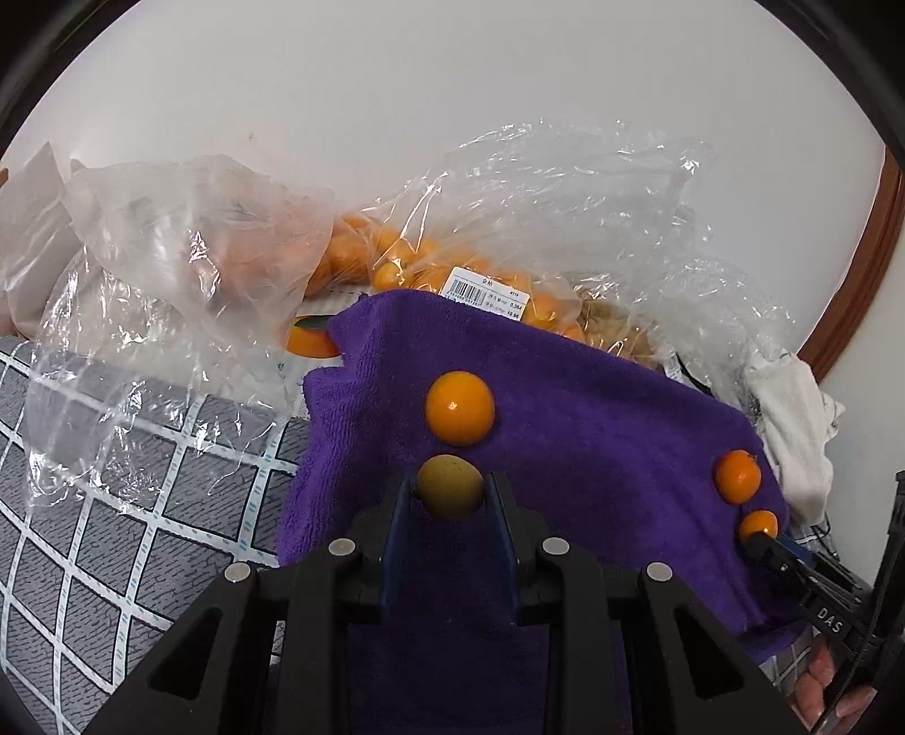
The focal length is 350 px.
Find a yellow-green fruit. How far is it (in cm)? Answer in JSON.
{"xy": [451, 485], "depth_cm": 11.7}
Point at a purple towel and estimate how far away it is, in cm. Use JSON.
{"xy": [601, 445], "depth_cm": 20.0}
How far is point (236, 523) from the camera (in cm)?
10.9
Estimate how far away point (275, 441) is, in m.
0.138
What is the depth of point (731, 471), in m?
0.193
